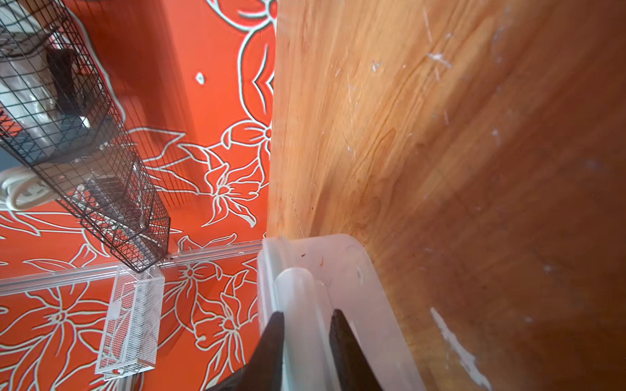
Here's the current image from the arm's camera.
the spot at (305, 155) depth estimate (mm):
271
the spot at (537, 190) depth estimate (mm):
62
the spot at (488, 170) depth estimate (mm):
74
